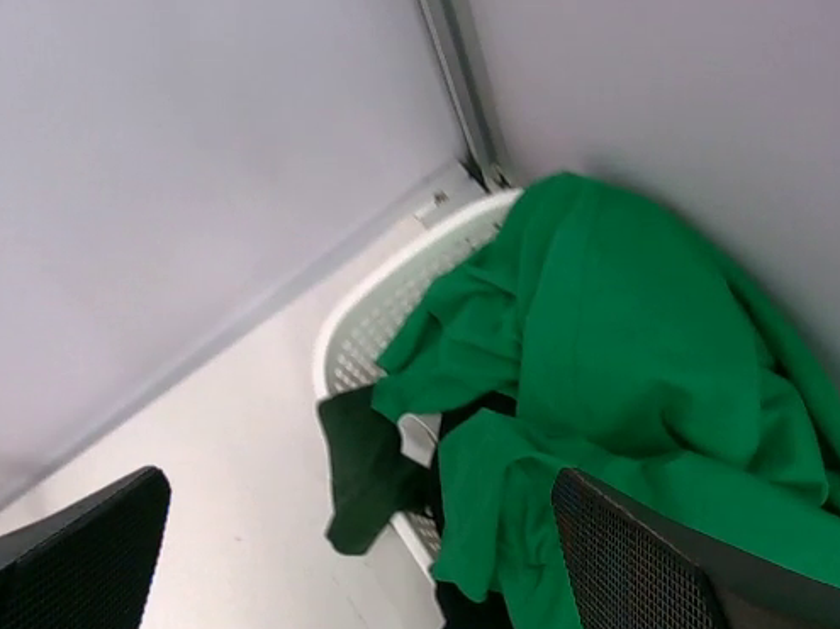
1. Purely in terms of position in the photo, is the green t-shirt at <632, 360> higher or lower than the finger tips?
Higher
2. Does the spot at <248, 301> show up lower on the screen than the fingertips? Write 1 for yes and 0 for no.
0
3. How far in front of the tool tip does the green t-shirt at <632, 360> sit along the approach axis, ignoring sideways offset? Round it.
About 15 cm
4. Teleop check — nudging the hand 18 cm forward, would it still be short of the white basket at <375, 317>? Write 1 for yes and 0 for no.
1
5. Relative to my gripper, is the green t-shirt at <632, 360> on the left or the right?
Right
